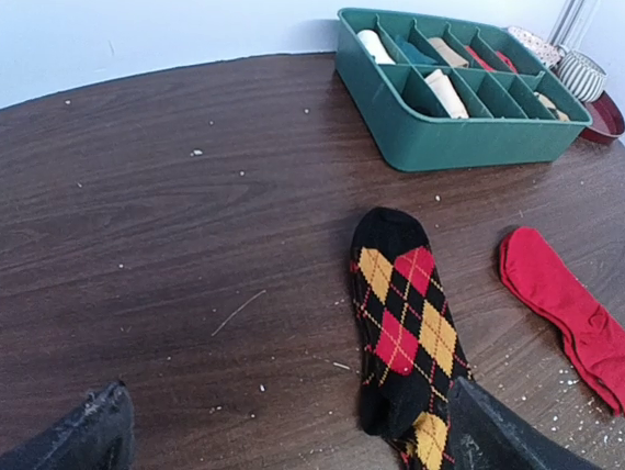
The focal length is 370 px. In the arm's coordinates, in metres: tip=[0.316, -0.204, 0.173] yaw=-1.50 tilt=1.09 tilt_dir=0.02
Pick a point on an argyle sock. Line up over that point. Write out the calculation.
Argyle sock: pixel (412, 355)
Spot straight below the gripper: (268, 437)
Error right in the picture ≈ 0.105 m
Error up in the picture ≈ 0.058 m
Picture right, in the arm's axes = (cos(yaw), sin(yaw)) = (cos(-1.50), sin(-1.50)) = (0.071, -0.997)
Picture up, in the arm's axes = (-sin(yaw), cos(yaw)) = (0.997, 0.071)
Move = error right × picture right + error up × picture up = 0.105 × (0.071, -0.997) + 0.058 × (0.997, 0.071) = (0.065, -0.101) m
Goal = tip + move = (0.316, -0.204) + (0.065, -0.101) = (0.381, -0.305) m
Length of the move = √(0.065² + (-0.101)²) = 0.120 m
Lined up before moving (within 0.02 m)? 0.120 ≥ 0.02, so no
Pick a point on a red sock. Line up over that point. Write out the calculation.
Red sock: pixel (534, 272)
Spot straight below the gripper: (268, 437)
Error right in the picture ≈ 0.253 m
Error up in the picture ≈ 0.128 m
Picture right, in the arm's axes = (cos(yaw), sin(yaw)) = (cos(-1.50), sin(-1.50)) = (0.071, -0.997)
Picture up, in the arm's axes = (-sin(yaw), cos(yaw)) = (0.997, 0.071)
Move = error right × picture right + error up × picture up = 0.253 × (0.071, -0.997) + 0.128 × (0.997, 0.071) = (0.146, -0.243) m
Goal = tip + move = (0.316, -0.204) + (0.146, -0.243) = (0.462, -0.447) m
Length of the move = √(0.146² + (-0.243)²) = 0.283 m
Lined up before moving (within 0.02 m)? 0.283 ≥ 0.02, so no
